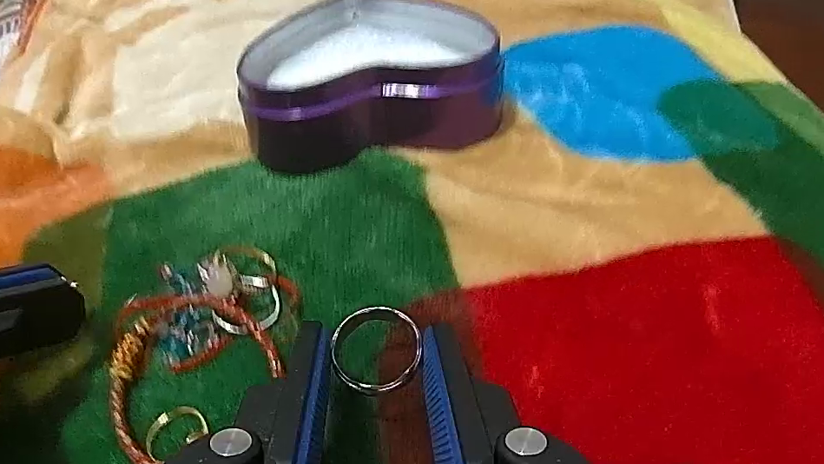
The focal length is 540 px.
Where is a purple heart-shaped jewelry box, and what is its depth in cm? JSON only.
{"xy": [363, 70], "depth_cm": 17.9}
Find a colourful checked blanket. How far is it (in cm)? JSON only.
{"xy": [681, 270], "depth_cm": 13.1}
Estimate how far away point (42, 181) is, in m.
0.221
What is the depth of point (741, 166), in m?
0.162
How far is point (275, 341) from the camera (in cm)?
14.5
